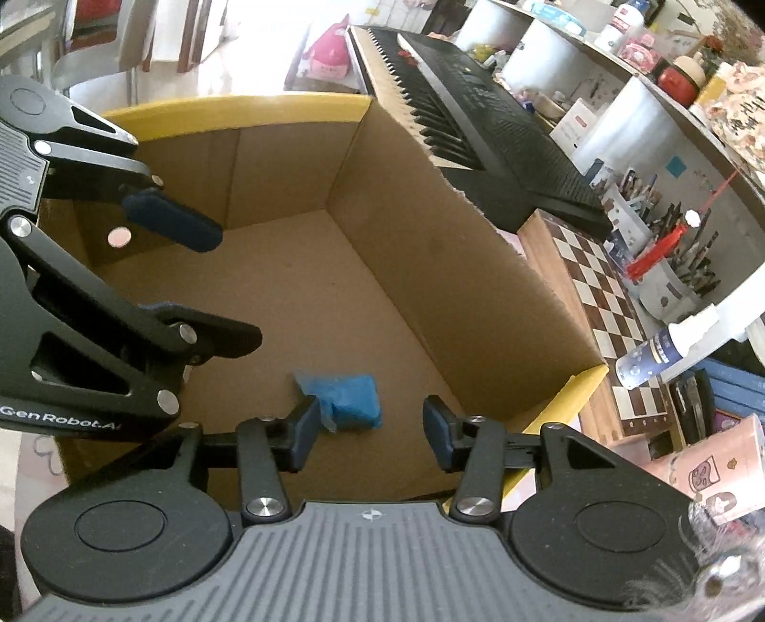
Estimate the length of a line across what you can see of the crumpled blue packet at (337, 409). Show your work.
Actual size ≈ 3.3 cm
Edge pixels: (337, 431), (338, 376)
Size in the image = √((338 − 337)² + (431 − 376)²) = 55 px
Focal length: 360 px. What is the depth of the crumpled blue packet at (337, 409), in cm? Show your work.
Depth = focal length × actual size ÷ size in the image = 360 × 3.3 ÷ 55 = 21.6 cm
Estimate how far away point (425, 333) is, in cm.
25.6
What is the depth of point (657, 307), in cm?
45.2
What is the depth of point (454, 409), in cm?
24.1
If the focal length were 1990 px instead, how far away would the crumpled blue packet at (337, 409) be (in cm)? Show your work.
Depth = focal length × actual size ÷ size in the image = 1990 × 3.3 ÷ 55 = 119.4 cm
